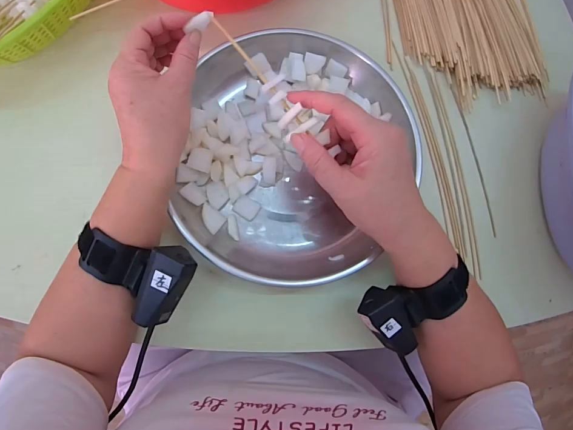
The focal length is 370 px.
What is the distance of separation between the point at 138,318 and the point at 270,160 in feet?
0.611

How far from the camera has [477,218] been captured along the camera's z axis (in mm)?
372

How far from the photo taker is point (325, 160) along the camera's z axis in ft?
0.870

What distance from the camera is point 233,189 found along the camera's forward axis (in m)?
0.348

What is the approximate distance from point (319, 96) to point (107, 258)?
0.661 ft

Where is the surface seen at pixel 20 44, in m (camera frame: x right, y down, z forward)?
(-0.287, -0.182, 0.297)

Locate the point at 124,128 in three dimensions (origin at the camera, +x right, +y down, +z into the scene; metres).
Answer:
(-0.120, -0.063, 0.253)

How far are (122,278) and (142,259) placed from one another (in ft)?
0.074

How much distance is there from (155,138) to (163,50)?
0.098 meters

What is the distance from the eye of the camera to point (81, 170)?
335 millimetres

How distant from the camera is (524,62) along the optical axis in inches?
14.77

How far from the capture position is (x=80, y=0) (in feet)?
1.066

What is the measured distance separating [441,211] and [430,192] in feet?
0.077

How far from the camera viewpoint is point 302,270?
0.330 metres

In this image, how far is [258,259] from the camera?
1.106ft

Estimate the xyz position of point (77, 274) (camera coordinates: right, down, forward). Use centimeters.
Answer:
(-16.4, 5.2, 26.1)

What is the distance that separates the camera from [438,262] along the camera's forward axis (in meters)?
0.277

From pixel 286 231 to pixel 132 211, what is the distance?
0.151m
